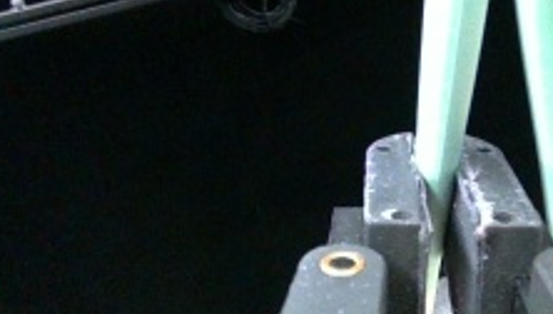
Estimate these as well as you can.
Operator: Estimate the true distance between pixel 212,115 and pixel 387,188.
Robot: 99.2 centimeters
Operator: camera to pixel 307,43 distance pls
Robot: 103.4 centimeters
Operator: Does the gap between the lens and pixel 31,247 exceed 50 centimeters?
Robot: yes
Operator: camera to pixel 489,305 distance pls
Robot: 7.5 centimeters
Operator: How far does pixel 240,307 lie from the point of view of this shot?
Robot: 122.6 centimeters
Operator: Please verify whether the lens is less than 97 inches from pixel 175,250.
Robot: yes
